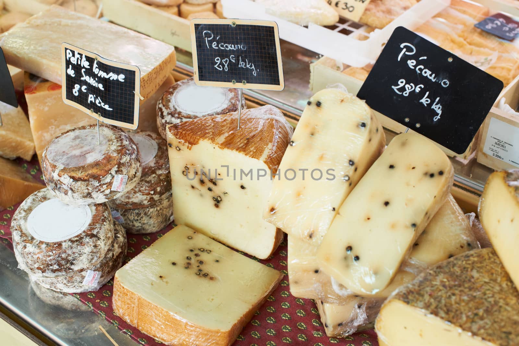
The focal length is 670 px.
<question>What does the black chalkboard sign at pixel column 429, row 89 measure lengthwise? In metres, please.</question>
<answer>It's 0.128 m long.</answer>
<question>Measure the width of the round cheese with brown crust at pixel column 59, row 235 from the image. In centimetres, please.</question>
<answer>About 11.5 cm.</answer>
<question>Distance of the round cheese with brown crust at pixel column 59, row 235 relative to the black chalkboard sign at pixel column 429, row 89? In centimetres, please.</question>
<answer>Roughly 44.2 cm.</answer>
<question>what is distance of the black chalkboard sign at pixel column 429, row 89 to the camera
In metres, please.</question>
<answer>Depth: 0.705 m.</answer>
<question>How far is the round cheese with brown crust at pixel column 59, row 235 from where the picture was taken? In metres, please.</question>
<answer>Looks like 0.765 m.</answer>
